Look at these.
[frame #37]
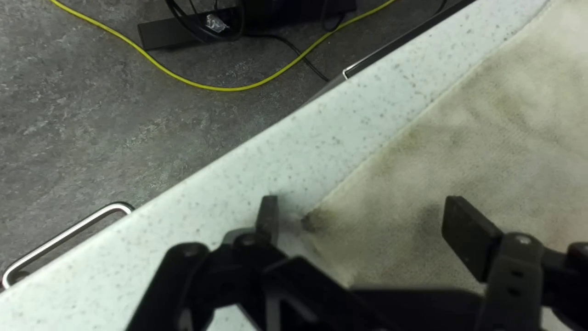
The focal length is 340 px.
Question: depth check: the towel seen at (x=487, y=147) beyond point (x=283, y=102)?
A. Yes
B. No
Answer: B

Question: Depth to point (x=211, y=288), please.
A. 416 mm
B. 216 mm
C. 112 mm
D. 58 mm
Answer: C

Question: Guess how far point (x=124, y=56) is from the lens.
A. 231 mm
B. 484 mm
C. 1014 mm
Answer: C

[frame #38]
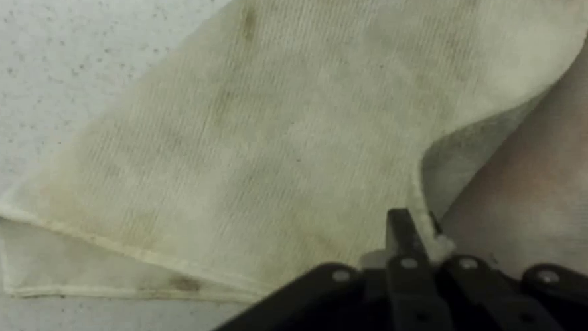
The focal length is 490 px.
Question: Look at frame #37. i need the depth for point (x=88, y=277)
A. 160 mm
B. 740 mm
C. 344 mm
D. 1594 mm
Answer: A

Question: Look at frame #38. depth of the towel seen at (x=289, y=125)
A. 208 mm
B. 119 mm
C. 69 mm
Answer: A

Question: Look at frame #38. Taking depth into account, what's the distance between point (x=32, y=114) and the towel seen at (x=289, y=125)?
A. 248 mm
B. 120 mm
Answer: B

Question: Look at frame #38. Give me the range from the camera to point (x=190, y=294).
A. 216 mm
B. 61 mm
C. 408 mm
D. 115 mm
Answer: A

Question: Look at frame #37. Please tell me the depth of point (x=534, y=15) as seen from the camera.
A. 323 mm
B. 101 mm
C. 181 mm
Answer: C

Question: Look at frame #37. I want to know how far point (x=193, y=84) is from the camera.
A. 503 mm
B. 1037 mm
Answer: B

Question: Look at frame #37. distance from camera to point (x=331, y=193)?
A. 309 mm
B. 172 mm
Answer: B

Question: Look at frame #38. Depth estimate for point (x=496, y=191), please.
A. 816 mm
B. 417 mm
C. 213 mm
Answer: C

